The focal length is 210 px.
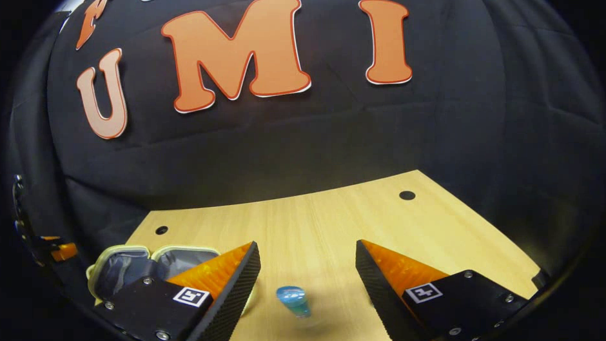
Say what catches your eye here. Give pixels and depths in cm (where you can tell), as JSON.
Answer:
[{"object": "open suitcase", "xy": [136, 264]}, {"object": "table", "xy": [340, 219], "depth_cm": 54.9}]

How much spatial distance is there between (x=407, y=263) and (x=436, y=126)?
676mm

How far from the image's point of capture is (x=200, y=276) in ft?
0.313

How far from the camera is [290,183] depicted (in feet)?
2.122

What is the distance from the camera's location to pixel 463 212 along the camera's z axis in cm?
44.4

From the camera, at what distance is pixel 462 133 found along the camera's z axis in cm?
61.4

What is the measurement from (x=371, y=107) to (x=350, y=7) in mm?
323

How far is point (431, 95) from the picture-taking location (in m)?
0.528

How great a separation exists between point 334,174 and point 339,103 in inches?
9.99

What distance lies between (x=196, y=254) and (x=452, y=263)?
0.573m

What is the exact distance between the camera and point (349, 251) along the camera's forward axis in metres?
0.441

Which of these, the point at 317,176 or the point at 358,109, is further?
the point at 317,176

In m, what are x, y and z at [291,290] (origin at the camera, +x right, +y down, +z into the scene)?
(-0.016, 0.192, 0.246)

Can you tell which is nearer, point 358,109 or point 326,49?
point 326,49

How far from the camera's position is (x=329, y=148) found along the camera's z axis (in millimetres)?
590

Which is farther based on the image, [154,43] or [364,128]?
[364,128]

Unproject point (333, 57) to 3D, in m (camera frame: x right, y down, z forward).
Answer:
(0.077, -0.313, 0.433)

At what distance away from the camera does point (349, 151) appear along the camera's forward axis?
23.82 inches
